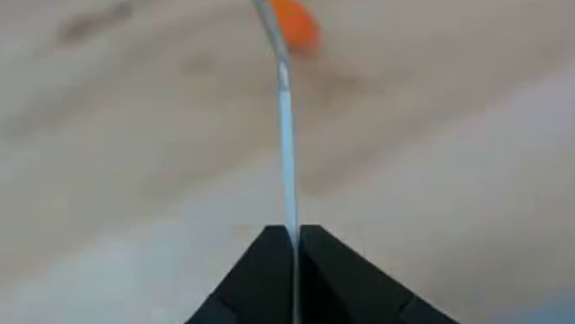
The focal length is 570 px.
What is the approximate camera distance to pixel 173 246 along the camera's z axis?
7.40 inches

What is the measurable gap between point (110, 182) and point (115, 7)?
7.5cm

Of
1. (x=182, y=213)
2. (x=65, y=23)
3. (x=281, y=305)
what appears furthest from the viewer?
(x=65, y=23)

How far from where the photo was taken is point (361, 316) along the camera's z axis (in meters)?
0.071

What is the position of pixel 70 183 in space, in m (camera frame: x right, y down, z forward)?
(-0.076, 0.008, 0.193)

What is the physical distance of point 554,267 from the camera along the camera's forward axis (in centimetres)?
19.8

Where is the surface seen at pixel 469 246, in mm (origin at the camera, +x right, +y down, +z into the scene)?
(61, 29, 198)

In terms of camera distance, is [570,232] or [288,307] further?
[570,232]

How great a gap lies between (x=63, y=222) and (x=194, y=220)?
0.045 meters

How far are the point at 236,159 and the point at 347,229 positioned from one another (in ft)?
0.151

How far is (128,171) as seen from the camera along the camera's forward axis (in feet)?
0.644

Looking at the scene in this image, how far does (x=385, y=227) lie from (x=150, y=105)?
0.313 ft

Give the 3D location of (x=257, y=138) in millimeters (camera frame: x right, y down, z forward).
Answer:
(-12, -9, 206)

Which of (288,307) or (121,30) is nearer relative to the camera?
(288,307)

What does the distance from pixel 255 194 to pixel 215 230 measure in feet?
0.063

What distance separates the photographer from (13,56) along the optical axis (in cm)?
20.9

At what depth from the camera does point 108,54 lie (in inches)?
8.37

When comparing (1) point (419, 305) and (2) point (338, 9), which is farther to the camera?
(2) point (338, 9)

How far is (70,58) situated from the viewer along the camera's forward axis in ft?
0.692

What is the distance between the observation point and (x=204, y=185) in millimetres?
197

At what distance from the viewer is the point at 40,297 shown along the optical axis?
17.8 cm

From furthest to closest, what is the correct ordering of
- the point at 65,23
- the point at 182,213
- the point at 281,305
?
the point at 65,23 > the point at 182,213 > the point at 281,305

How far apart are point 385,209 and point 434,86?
5.5 cm
